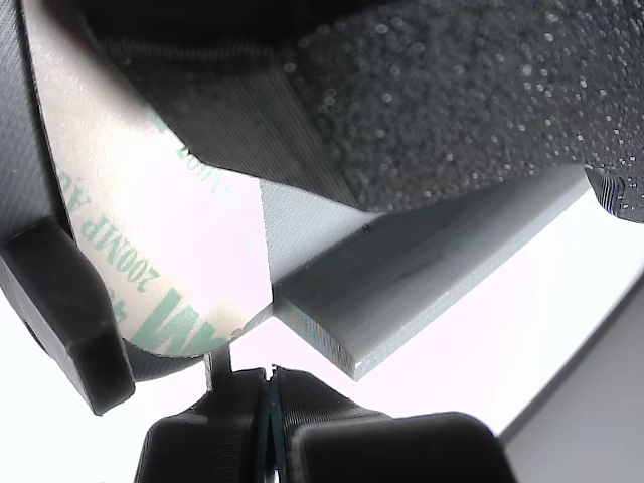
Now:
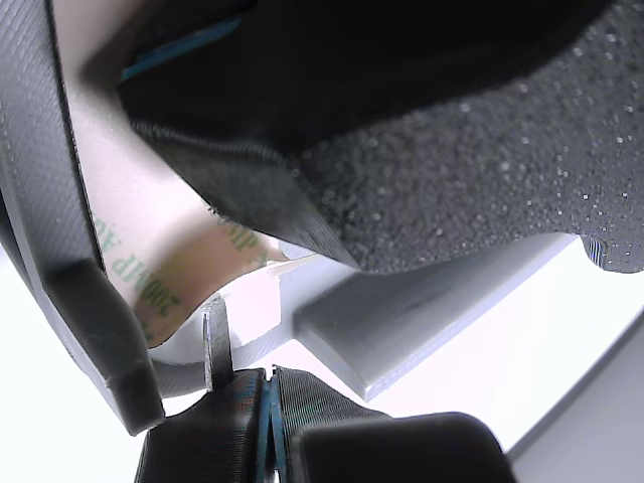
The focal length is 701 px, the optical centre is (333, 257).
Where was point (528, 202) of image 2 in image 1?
[548, 122]
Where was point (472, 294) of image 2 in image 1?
[465, 263]
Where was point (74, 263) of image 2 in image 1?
[33, 222]
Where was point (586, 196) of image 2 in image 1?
[608, 118]
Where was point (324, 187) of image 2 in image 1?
[323, 90]
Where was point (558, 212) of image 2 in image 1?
[578, 137]
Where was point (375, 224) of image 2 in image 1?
[379, 144]
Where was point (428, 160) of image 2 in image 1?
[442, 57]
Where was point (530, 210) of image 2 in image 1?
[549, 133]
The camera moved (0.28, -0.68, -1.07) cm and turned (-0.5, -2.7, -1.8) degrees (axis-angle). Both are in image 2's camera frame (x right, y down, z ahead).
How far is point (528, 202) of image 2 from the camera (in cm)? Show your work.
Same point in image 1: (548, 122)
Lens distortion: too large to triangulate
Depth by eye ≈ 7.1 cm
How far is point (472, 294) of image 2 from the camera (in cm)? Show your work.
Same point in image 1: (465, 263)
Lens distortion: small
Without the rotation = (465, 263) rotated by (0.5, 2.7, 1.8) degrees = (499, 262)
Disparity in y = 262 - 294 = -32 px
Pixels from centre = 262 - 257 = 5 px
Depth = (focal length · move down - pixels from centre · move ahead) / disparity = (701 · (-0.68) - 5 · (-1.07)) / (-32) = (-476.68 - (-5.35)) / (-32) = -471.33 / (-32) = 14.7 cm
